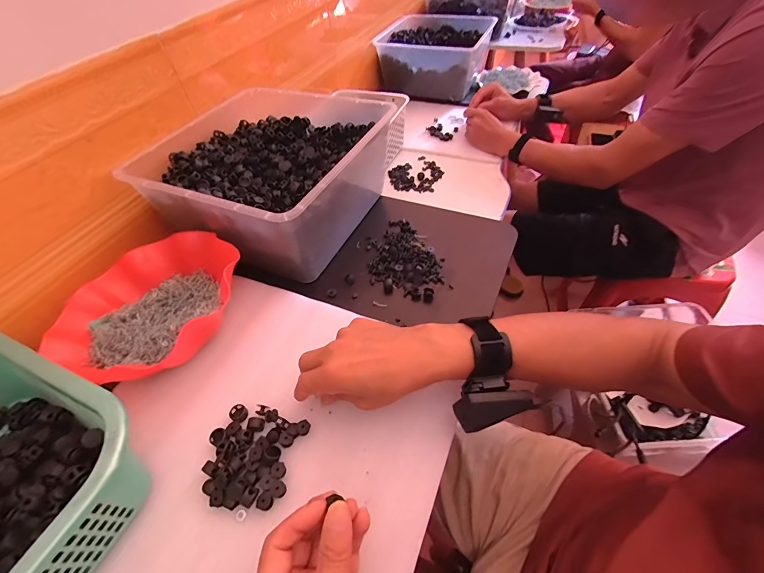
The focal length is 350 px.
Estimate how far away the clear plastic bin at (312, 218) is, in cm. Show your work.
Endpoints: (114, 171), (386, 170)
Physical size ≈ 41.9 cm
Size in pixels = √((386 - 114)² + (171 - 170)²) = 272 px
Depth = focal length · physical size / size in pixels = 350 · 41.9 / 272 = 53.9 cm
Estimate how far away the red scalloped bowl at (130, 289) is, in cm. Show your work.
Endpoints: (68, 370), (236, 248)
Physical size ≈ 25.6 cm
Size in pixels = √((236 - 68)² + (370 - 248)²) = 208 px
Depth = focal length · physical size / size in pixels = 350 · 25.6 / 208 = 43.1 cm
